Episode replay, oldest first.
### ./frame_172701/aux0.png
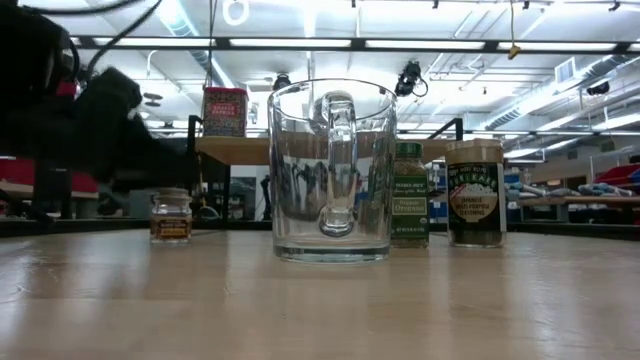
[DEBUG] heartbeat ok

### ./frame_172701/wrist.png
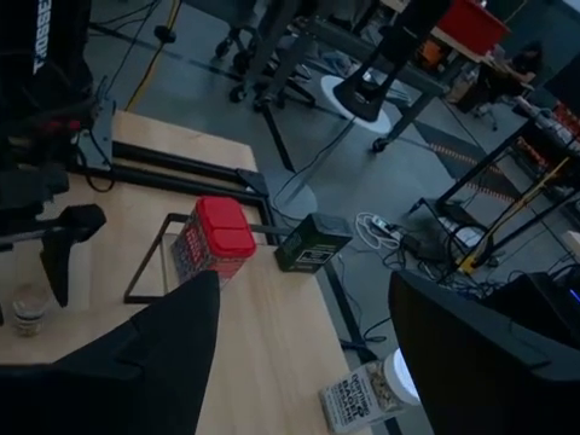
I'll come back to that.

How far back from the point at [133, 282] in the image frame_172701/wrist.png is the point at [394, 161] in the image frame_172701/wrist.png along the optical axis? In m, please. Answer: It's 2.83 m farther away.
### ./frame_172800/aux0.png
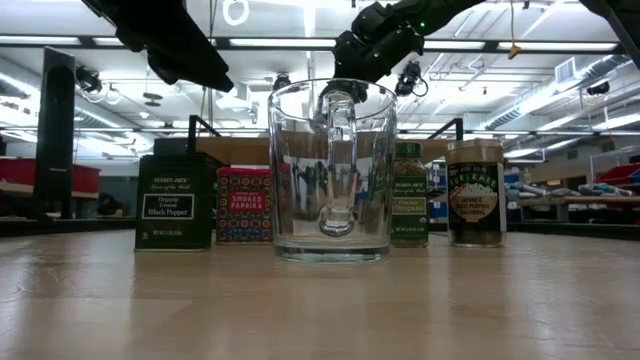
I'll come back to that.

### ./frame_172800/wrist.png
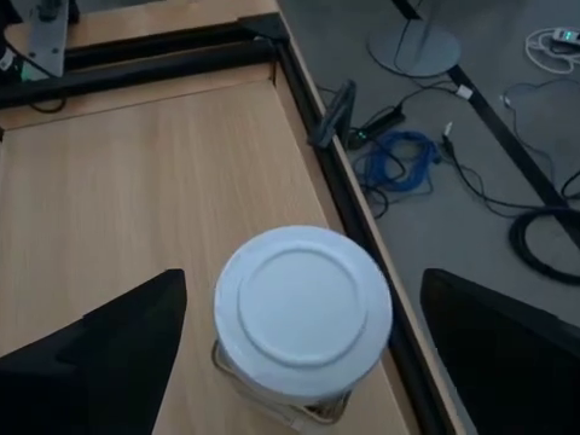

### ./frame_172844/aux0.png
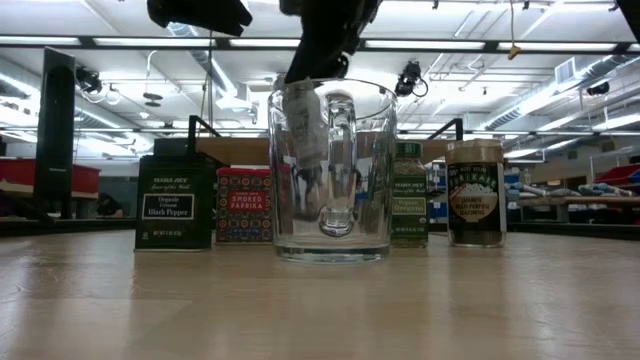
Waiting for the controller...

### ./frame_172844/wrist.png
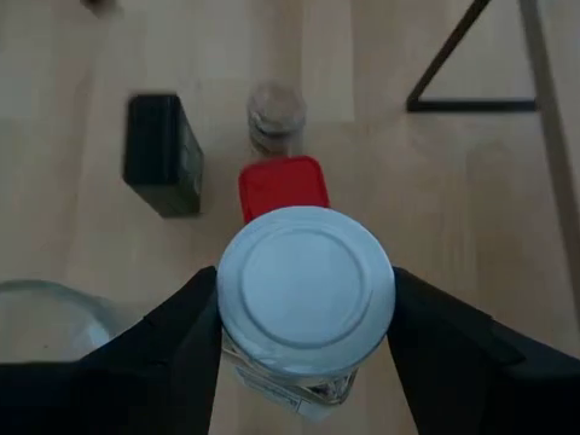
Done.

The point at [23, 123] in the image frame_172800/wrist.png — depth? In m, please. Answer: 0.47 m.
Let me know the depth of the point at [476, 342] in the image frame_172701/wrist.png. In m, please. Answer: Roughly 0.07 m from the viewpoint.
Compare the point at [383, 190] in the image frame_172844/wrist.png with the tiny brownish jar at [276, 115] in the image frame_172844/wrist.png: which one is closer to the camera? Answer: That would be the tiny brownish jar at [276, 115] in the image frame_172844/wrist.png.
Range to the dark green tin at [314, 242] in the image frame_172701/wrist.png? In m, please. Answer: Around 0.45 m.
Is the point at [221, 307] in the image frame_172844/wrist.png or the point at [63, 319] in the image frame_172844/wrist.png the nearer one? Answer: That would be the point at [221, 307] in the image frame_172844/wrist.png.
